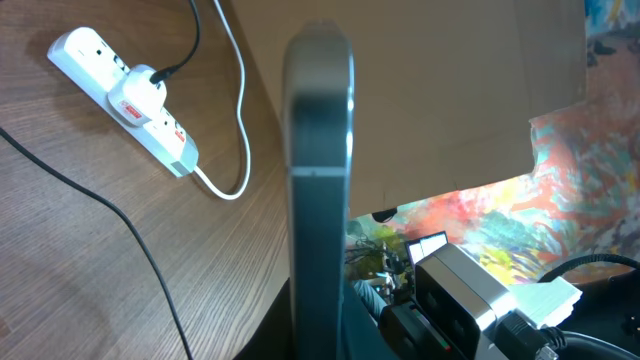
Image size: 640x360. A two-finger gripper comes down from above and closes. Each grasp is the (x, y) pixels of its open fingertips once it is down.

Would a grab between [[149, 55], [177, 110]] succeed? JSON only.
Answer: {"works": true}

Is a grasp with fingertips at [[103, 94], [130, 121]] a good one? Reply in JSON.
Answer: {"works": false, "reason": "finger_hits_object"}

